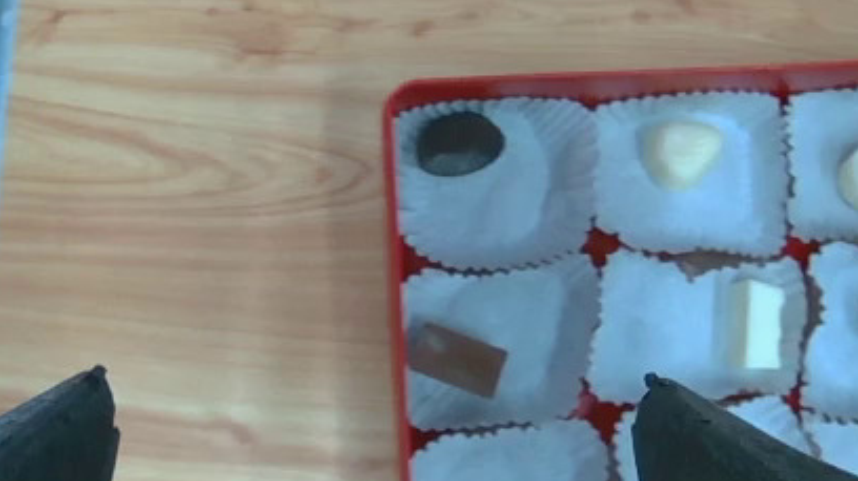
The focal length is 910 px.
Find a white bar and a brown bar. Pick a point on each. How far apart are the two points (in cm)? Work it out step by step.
White bar: at (749, 320), depth ≈ 36.2 cm
Brown bar: at (457, 358), depth ≈ 36.7 cm
Gap in the image plane ≈ 11.8 cm
Depth gap = 36.7 − 36.2 = 0.5 cm
Straight-line distance = √(gap in the image plane² + depth gap²) = √(11.8² + 0.5²) = 11.8 cm
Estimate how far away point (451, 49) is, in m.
0.396
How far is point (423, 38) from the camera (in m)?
0.396
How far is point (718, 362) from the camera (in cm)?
36.4
